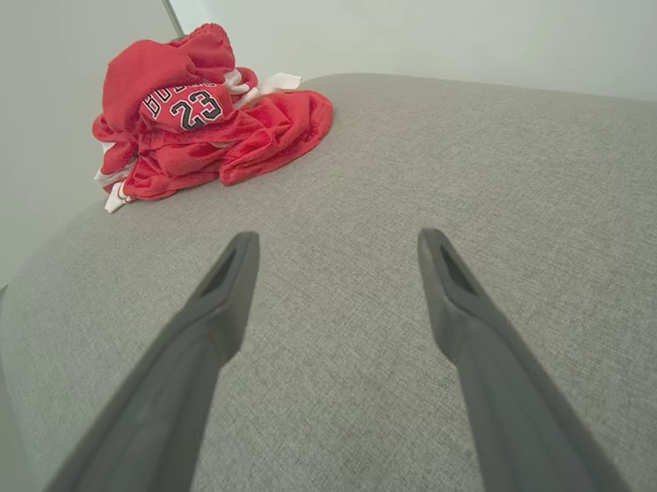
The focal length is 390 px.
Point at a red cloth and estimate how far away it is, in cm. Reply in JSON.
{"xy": [170, 121], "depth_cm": 31.4}
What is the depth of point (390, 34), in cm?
64.6
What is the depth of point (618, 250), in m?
0.186
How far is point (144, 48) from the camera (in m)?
0.325
